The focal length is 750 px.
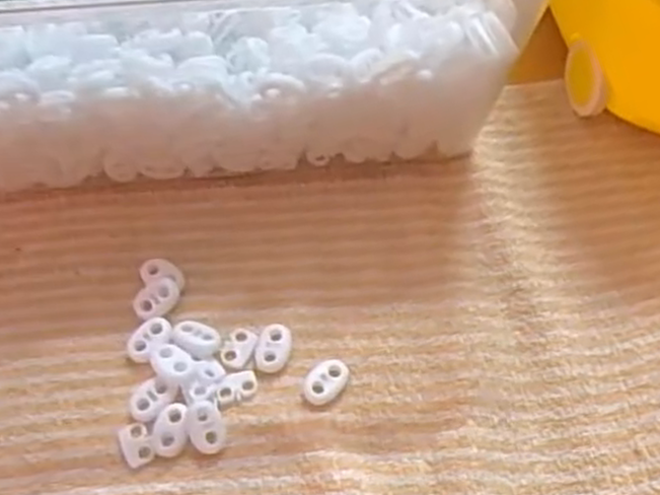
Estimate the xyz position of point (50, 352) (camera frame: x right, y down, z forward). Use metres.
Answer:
(-0.127, 0.048, 0.346)

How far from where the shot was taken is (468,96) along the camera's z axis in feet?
1.092

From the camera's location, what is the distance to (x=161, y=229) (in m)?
0.382

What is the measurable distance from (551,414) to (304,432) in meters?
0.107

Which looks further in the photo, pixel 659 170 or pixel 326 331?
pixel 659 170

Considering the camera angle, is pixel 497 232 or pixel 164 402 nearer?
pixel 164 402

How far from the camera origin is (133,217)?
38.4 centimetres

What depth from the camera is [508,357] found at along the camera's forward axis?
34.1 cm

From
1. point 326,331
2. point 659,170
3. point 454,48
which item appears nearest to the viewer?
point 454,48

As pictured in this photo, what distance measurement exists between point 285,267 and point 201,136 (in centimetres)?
7.4

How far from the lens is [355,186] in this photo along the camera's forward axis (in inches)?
15.36

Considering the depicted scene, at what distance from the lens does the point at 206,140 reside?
13.81 inches

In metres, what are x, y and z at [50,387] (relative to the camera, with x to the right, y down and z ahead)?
(-0.124, 0.062, 0.338)

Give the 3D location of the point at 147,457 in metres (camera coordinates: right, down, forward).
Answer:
(-0.077, 0.089, 0.320)

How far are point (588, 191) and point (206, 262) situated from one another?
19.6 centimetres

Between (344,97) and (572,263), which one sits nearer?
(344,97)

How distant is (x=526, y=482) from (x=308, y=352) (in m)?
0.109

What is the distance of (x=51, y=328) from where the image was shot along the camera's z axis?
35.3 centimetres

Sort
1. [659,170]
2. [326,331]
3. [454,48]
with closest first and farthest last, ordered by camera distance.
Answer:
[454,48], [326,331], [659,170]

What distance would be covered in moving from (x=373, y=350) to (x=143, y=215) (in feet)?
0.450

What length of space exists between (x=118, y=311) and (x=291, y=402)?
0.095m

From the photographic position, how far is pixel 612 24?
1.139 feet

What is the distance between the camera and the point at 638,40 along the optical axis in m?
0.341
